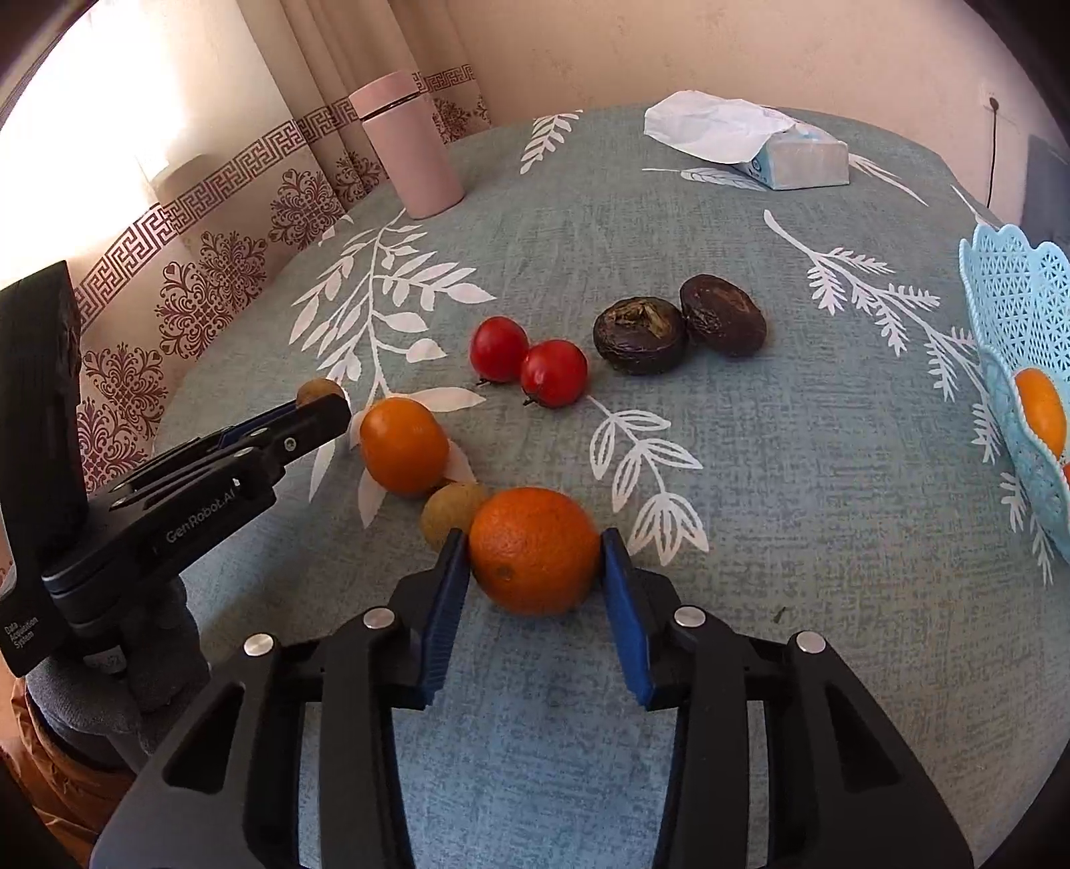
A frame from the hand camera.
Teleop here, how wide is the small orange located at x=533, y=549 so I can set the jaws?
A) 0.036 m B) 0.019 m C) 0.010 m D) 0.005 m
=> A
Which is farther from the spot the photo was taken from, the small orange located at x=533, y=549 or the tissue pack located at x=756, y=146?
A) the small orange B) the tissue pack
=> B
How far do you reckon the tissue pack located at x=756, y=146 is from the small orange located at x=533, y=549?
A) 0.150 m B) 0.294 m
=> B
